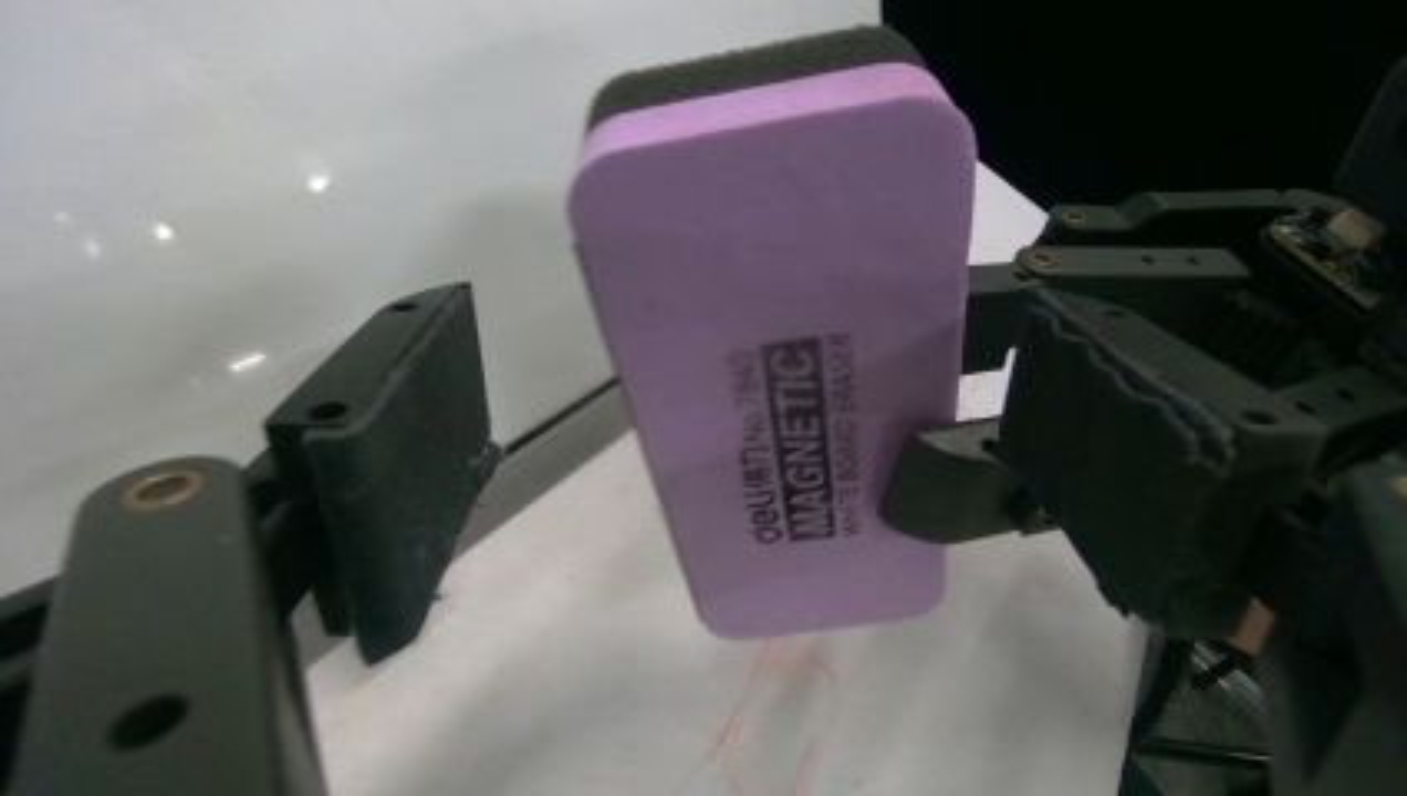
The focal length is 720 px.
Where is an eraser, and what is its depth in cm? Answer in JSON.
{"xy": [781, 263], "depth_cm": 9.0}
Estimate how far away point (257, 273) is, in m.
0.127
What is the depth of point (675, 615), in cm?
20.1
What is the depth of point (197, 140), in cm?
11.7
